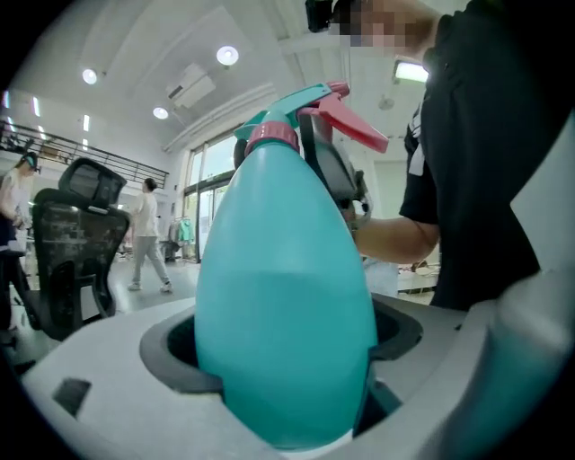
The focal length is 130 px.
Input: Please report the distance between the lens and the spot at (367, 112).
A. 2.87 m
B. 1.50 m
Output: B.
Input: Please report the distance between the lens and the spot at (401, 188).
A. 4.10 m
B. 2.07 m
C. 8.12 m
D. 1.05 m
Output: B.
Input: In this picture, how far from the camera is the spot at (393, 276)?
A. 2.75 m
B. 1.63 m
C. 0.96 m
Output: B.
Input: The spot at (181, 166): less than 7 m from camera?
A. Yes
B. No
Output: A.
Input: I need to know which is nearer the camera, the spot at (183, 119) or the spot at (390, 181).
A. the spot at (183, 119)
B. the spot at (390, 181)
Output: B.
